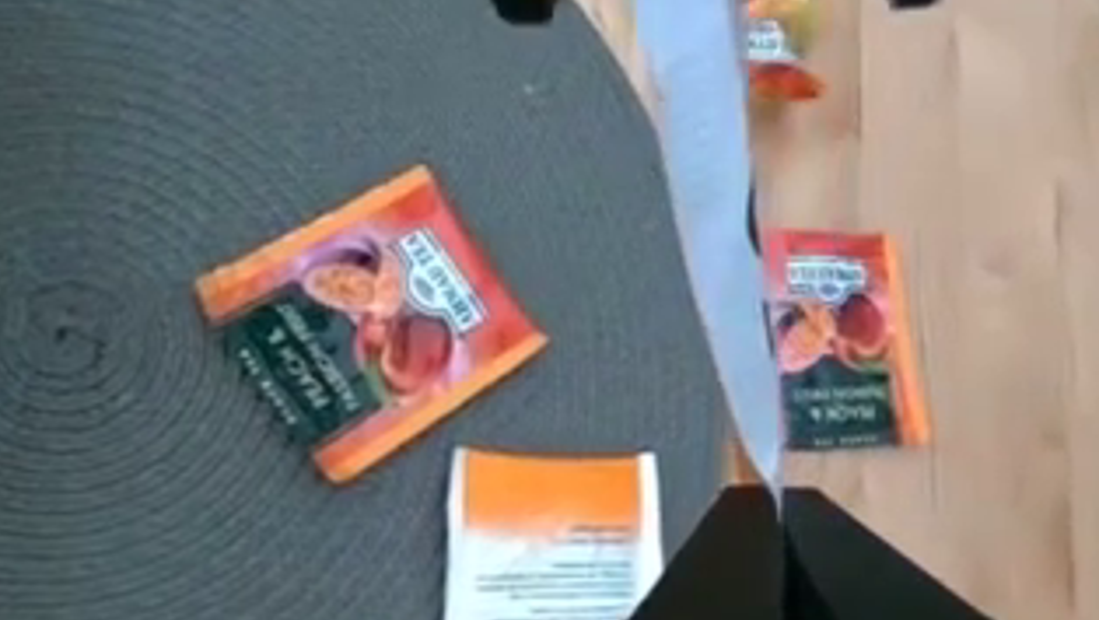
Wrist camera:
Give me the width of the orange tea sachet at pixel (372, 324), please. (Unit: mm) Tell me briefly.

73 millimetres, roughly.

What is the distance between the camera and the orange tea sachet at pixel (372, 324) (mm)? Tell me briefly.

315 millimetres or so.

